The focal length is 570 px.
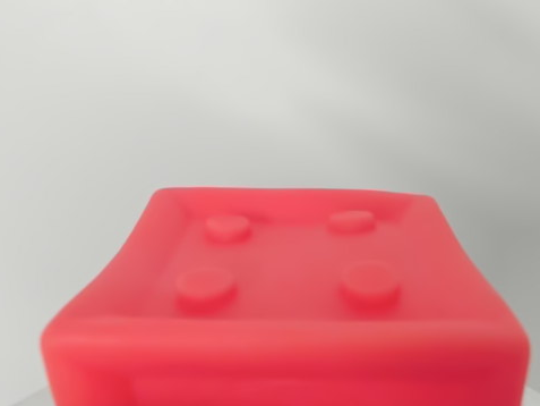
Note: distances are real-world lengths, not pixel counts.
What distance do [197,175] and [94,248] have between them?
2.63 inches

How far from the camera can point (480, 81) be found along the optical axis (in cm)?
26.5

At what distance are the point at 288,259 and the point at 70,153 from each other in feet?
0.743

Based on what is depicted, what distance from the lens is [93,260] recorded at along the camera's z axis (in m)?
0.302

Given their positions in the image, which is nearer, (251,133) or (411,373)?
(411,373)

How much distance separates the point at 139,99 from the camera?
0.276 metres

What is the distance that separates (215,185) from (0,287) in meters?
0.126

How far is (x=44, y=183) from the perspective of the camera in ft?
0.955

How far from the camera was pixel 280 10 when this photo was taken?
261mm

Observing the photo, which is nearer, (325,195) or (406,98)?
(325,195)

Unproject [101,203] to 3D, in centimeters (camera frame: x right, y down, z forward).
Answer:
(-8.4, 0.0, 29.3)

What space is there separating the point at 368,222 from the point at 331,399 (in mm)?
33

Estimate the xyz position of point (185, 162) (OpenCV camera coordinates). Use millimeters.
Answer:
(-42, -20, 284)

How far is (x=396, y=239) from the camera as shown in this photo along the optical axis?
0.091m

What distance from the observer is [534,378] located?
309 mm

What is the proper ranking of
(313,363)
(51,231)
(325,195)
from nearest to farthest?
(313,363)
(325,195)
(51,231)

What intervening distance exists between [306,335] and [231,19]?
22.1 cm

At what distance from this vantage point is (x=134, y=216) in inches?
11.57

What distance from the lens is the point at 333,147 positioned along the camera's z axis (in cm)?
27.8

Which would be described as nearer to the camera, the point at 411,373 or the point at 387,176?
the point at 411,373

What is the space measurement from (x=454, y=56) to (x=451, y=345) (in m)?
0.223

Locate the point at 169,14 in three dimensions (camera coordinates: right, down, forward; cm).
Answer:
(-4.6, -8.6, 26.4)

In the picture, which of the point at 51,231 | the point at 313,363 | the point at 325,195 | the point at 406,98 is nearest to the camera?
the point at 313,363
